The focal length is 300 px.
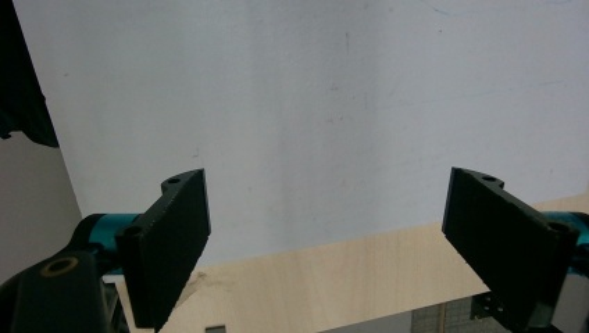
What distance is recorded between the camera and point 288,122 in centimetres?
25.7

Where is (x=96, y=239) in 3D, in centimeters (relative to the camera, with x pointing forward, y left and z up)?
(7.0, 4.6, -1.7)

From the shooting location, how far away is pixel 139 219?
70 millimetres

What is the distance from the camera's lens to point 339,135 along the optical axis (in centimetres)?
26.7

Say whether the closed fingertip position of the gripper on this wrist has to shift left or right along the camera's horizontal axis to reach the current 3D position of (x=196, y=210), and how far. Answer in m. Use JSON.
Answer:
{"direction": "left", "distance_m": 0.039}

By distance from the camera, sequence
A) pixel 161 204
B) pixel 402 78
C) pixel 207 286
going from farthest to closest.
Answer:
pixel 207 286, pixel 402 78, pixel 161 204

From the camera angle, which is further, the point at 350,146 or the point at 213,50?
the point at 350,146

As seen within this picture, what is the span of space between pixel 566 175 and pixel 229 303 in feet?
1.25

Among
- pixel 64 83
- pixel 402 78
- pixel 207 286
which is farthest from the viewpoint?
pixel 207 286

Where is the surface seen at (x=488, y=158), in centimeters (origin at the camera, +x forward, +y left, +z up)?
(29.9, -19.3, 0.7)

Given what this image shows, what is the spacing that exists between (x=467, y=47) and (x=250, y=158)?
0.22 metres

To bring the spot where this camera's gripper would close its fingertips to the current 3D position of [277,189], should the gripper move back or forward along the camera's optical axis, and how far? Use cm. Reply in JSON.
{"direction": "forward", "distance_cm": 15.7}

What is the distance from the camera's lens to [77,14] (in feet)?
0.70

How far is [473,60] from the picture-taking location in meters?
0.27

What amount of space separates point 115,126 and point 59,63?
0.06 metres

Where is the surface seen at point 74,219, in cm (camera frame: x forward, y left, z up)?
(84.6, 62.1, -15.2)

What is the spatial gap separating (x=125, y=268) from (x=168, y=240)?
0.01 meters

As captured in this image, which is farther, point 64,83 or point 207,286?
point 207,286

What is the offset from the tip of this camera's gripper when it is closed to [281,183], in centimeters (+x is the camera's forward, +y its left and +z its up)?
(15.6, 2.0, -0.9)

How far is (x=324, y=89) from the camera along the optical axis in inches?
10.08

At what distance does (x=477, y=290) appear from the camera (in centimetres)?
36.0

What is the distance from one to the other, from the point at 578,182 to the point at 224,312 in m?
0.40

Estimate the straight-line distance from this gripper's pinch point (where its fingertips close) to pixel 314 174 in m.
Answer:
0.16

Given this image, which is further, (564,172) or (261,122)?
(564,172)

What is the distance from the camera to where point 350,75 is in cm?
25.7

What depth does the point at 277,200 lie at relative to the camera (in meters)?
0.27

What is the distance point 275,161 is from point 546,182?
290 mm
